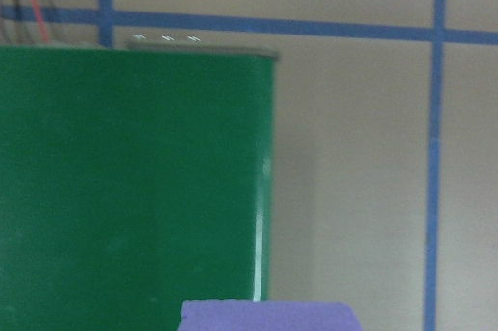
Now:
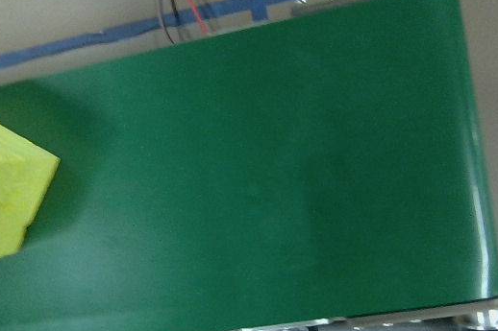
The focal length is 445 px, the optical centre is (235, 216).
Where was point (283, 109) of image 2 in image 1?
[100, 133]
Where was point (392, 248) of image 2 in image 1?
[178, 277]
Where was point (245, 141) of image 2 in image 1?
[58, 155]
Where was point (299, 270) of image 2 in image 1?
[89, 286]
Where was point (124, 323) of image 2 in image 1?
out of view
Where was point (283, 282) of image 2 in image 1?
[71, 296]
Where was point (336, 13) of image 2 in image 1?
[163, 60]
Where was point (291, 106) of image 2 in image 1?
[109, 133]
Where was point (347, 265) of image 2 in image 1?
[135, 287]
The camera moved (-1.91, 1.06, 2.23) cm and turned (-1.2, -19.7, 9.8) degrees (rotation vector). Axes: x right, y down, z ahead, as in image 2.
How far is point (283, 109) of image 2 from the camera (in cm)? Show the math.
Same point in image 1: (100, 133)
Lens distortion: small
Corrected for the turn = (100, 133) rotated by (1.2, 19.7, -9.8) degrees = (244, 138)
Disparity in x = 244 − 283 = -39 px
Pixels from centre = 244 − 235 = 9 px
Depth = (focal length × move right − pixels from centre × move ahead) ÷ disparity = (445 × (-1.91) − 9 × 2.23) ÷ (-39) = (-849.95 − 20.07) ÷ (-39) = -870.02 ÷ (-39) = 22.3 cm
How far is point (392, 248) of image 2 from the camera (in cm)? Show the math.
Same point in image 1: (178, 277)
Lens distortion: small
Corrected for the turn = (178, 277) rotated by (1.2, 19.7, -9.8) degrees = (343, 264)
Disparity in x = 343 − 392 = -49 px
Pixels from centre = 343 − 235 = 108 px
Depth = (focal length × move right − pixels from centre × move ahead) ÷ disparity = (445 × (-1.91) − 108 × 2.23) ÷ (-49) = (-849.95 − 240.84) ÷ (-49) = -1090.79 ÷ (-49) = 22.3 cm
